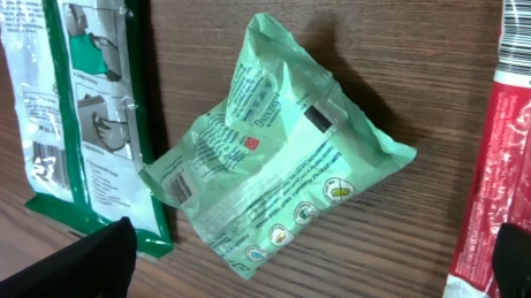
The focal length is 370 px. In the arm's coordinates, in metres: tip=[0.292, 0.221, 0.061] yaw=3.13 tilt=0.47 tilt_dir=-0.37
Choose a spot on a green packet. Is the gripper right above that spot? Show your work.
Green packet: pixel (286, 151)
Where the gripper would land: (371, 168)
Error right in the picture ≈ -0.035 m
Error up in the picture ≈ 0.001 m
Picture right, in the arm's axes = (cos(yaw), sin(yaw)) = (cos(3.13), sin(3.13)) = (-1.000, 0.012)
Picture up, in the arm's axes = (-sin(yaw), cos(yaw)) = (-0.012, -1.000)
Move = error right × picture right + error up × picture up = -0.035 × (-1.000, 0.012) + 0.001 × (-0.012, -1.000) = (0.035, -0.001) m
New position = tip + move = (0.292, 0.221) + (0.035, -0.001) = (0.327, 0.220) m
Length of the move = √(0.035² + (-0.001)²) = 0.035 m
Lined up (within 0.02 m)? 0.035 ≥ 0.02, so no
